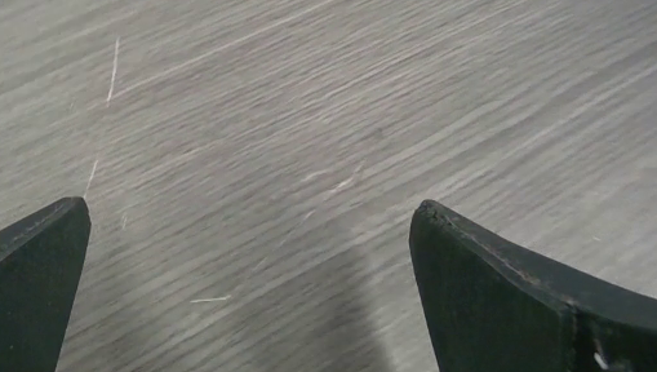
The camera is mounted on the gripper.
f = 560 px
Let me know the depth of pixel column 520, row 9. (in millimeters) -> 243 millimeters
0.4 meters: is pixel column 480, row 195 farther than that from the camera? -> No
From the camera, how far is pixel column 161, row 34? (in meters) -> 0.214 meters
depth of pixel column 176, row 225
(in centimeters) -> 18.7 centimeters
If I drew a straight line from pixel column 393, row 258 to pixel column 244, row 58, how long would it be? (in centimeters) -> 9.4 centimeters
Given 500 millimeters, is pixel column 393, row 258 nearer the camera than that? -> Yes
